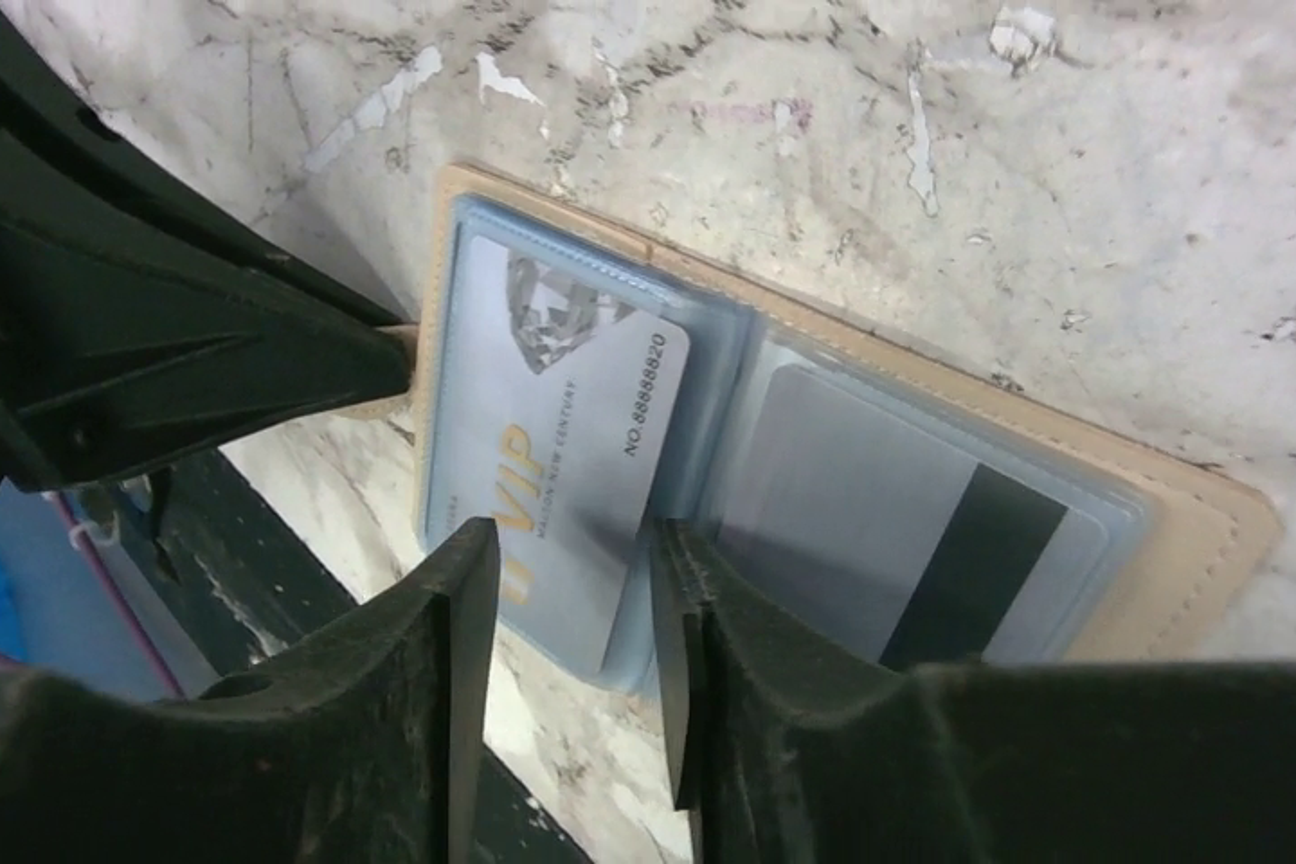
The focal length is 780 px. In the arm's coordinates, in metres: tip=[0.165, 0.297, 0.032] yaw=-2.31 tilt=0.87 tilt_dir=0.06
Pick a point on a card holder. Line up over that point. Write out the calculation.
Card holder: pixel (958, 526)
Going straight down, the gripper lands at: (607, 518)
Error right in the image: about 0.064 m
Error up in the image: about 0.015 m
Image right, in the arm's axes = (cos(yaw), sin(yaw)) = (cos(-2.31), sin(-2.31)) = (-0.674, -0.739)
Image up, in the arm's axes = (-sin(yaw), cos(yaw)) = (0.739, -0.674)
Move = error right * image right + error up * image up = 0.064 * (-0.674, -0.739) + 0.015 * (0.739, -0.674) = (-0.032, -0.057) m
Goal = tip + move = (0.165, 0.297) + (-0.032, -0.057) = (0.133, 0.240) m
Distance to move = sqrt((-0.032)^2 + (-0.057)^2) = 0.065 m
Lined up before moving (within 0.02 m)? 0.065 >= 0.02, so no
